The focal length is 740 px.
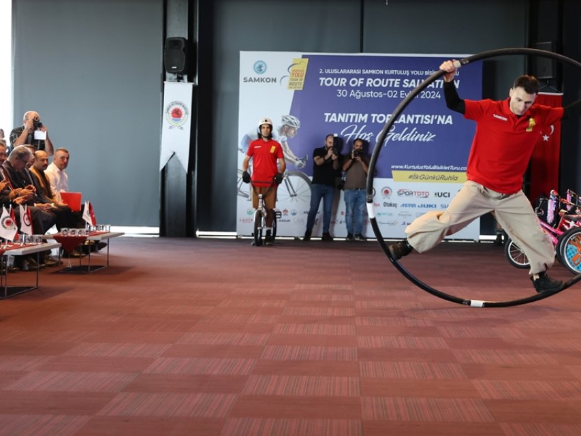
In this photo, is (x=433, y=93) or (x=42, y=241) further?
(x=433, y=93)

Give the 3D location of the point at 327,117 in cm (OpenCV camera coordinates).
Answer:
(63, -169, 1236)

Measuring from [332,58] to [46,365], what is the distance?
9585mm

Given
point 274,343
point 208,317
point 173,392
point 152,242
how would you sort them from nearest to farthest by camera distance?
1. point 173,392
2. point 274,343
3. point 208,317
4. point 152,242

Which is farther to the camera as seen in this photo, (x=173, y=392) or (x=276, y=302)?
(x=276, y=302)

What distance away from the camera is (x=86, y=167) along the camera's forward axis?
13088mm

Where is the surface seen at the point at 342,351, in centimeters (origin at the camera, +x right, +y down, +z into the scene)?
(28, 71, 392)

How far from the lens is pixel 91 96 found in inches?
516

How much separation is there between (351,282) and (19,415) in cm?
444

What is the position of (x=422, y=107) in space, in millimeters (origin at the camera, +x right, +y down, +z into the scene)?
(2206, -1849, 12168)

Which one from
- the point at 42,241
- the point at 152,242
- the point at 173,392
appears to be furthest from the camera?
the point at 152,242

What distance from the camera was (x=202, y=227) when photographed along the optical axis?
1319cm

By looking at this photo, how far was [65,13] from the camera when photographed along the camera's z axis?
13.2 metres

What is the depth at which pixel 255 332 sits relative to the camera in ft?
14.6

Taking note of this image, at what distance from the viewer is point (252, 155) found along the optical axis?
1102 cm

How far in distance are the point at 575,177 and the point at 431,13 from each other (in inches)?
152

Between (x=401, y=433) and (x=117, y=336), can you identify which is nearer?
(x=401, y=433)

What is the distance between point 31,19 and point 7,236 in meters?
8.34

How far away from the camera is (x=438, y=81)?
12366mm

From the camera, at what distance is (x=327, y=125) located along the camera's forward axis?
12369mm

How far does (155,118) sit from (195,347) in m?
9.56

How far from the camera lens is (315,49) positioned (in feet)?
42.7

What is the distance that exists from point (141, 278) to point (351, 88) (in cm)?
644
